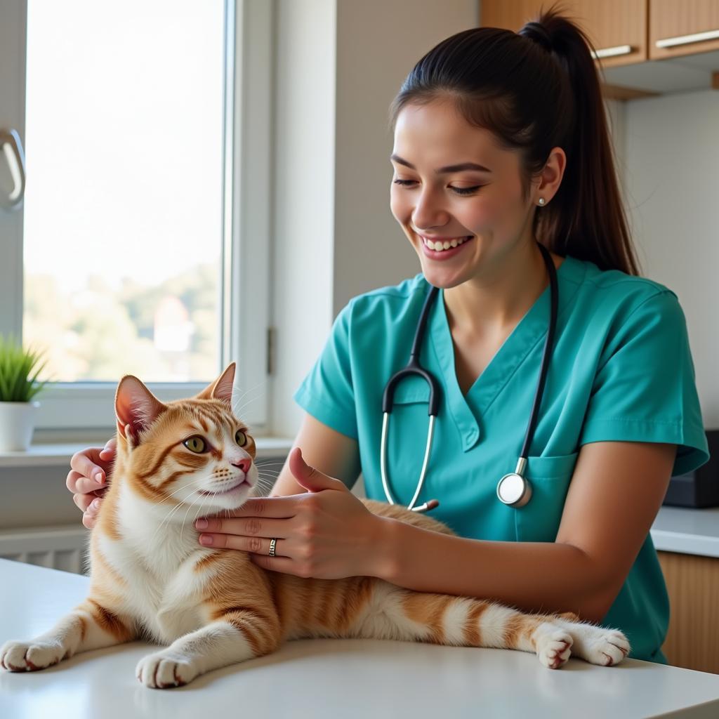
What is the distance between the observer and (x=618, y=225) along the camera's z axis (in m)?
1.36

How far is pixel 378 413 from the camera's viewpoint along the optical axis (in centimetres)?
135

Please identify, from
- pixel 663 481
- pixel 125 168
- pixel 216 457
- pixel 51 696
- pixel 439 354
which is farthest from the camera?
pixel 125 168

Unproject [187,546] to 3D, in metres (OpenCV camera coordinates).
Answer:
(-0.16, 0.18, 0.88)

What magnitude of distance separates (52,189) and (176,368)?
0.49 m

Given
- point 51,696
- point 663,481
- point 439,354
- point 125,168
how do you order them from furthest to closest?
point 125,168
point 439,354
point 663,481
point 51,696

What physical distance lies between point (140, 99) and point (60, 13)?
0.80 feet

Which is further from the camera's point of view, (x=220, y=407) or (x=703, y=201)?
(x=703, y=201)

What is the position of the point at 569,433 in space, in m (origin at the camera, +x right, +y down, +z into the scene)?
(0.26, 0.09, 1.16)

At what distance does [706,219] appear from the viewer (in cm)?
232

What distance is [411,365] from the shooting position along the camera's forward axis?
4.33 feet

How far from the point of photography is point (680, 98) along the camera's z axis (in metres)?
2.37

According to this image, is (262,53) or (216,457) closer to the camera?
(216,457)

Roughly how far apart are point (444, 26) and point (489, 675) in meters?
1.91

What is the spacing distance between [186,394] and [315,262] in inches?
17.0

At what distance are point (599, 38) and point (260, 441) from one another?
3.99ft

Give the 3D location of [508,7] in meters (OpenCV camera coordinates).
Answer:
(0.37, -0.88, 2.32)

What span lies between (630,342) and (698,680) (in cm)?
48

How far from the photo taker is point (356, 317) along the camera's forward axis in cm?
140

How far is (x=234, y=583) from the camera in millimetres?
874

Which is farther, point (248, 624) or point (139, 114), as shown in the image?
point (139, 114)

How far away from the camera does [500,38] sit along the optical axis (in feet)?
4.04

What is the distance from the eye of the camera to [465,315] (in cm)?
136
